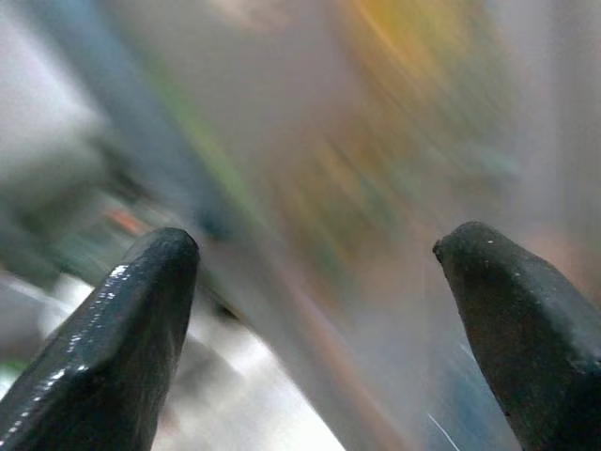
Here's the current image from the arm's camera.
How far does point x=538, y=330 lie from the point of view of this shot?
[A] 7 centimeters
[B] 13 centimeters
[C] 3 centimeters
A
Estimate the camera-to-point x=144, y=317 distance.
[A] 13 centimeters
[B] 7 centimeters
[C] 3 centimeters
B
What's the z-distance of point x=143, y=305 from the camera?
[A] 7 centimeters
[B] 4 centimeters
A
